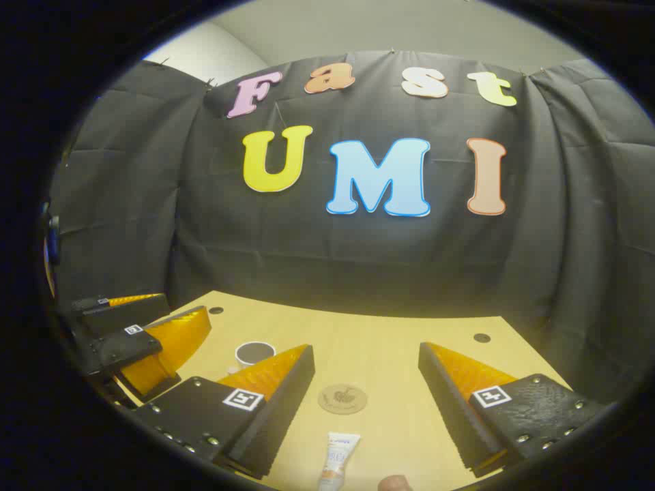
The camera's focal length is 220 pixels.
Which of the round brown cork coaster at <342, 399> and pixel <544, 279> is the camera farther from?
Pixel <544, 279>.
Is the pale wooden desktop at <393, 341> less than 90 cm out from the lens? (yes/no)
Yes.
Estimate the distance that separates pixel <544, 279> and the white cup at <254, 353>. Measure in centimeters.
Approx. 91.7 cm.
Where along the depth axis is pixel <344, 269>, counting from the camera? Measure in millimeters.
Approx. 743 mm.
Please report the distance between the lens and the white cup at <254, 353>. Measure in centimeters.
Approx. 33.0 cm.
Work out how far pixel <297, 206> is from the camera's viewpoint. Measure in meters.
Approx. 0.785 m.
